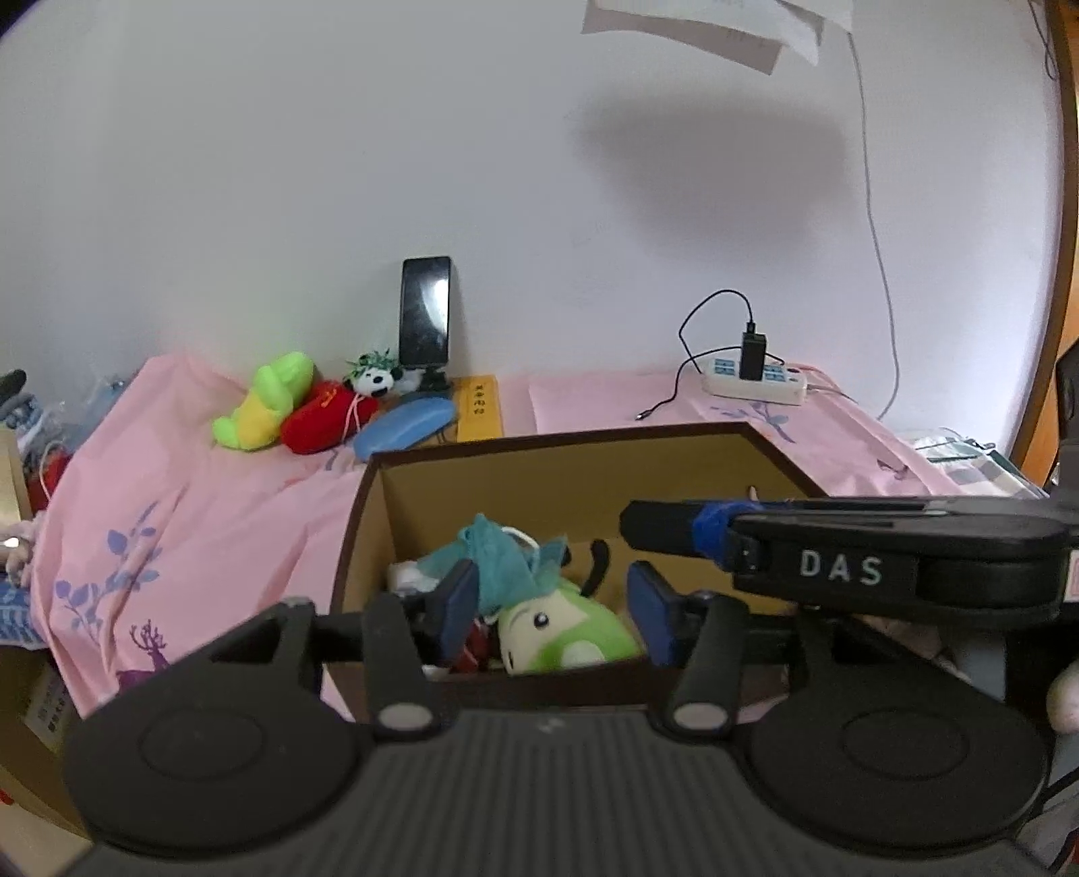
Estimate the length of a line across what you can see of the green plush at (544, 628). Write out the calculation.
Real size ≈ 7.1 cm
Edge pixels: (498, 636), (617, 616)
Apparent size = √((617 - 498)² + (636 - 616)²) = 121 px
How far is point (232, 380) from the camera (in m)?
0.684
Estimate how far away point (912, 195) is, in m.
0.684
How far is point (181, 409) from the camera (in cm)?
58.0
